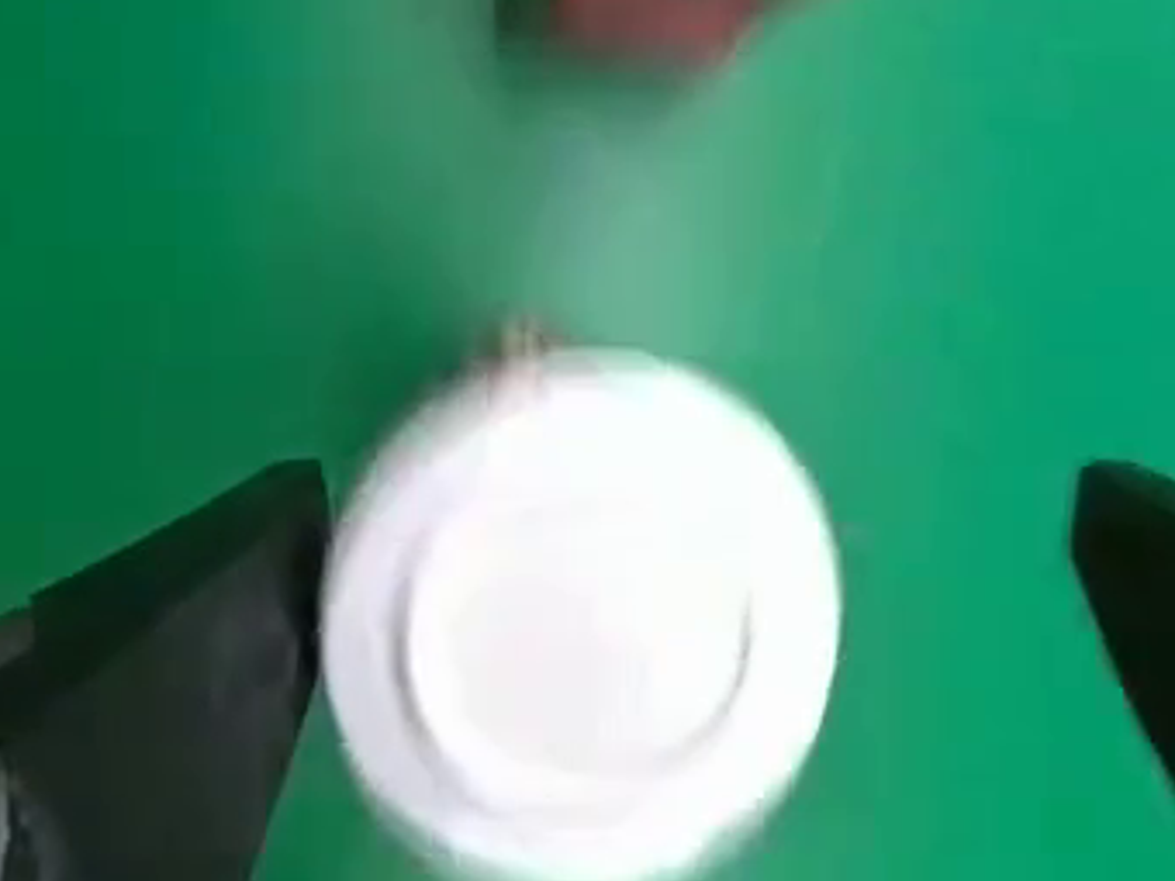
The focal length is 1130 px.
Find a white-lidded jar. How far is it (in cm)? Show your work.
Position in the image: (578, 602)
Edges: (323, 627), (838, 627)
Apparent span = 838 - 323 = 515 px
Real span: about 3.8 cm
Depth = focal length * real span / apparent span = 1130 * 3.8 / 515 = 8.3 cm
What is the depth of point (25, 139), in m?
0.189
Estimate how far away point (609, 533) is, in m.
0.081
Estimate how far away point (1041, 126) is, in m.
0.214
